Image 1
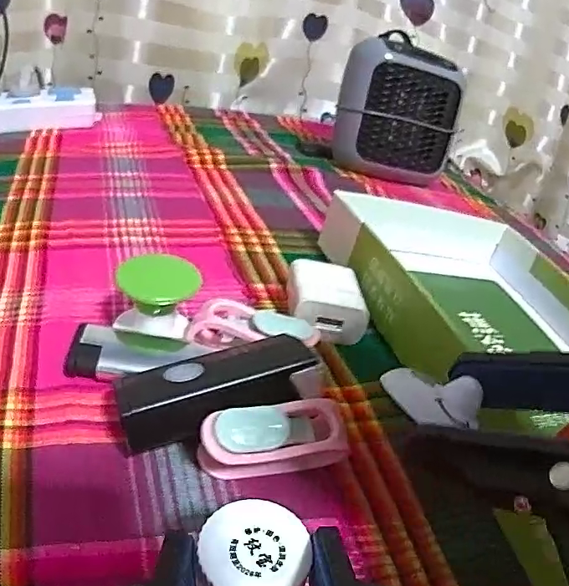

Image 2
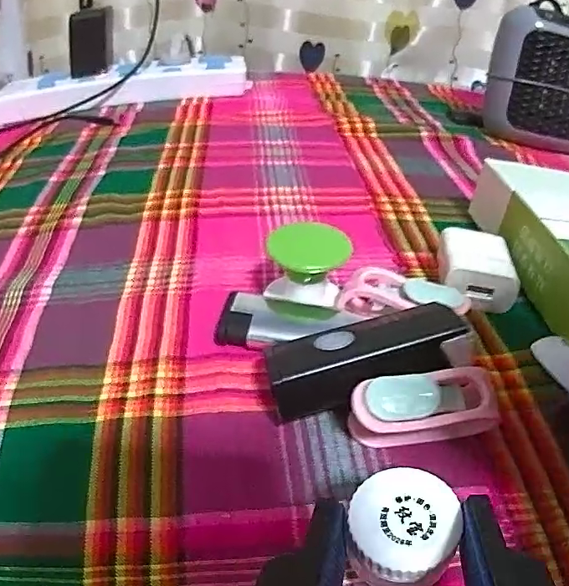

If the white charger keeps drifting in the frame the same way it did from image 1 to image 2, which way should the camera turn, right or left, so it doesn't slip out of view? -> Right.
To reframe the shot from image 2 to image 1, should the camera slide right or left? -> Right.
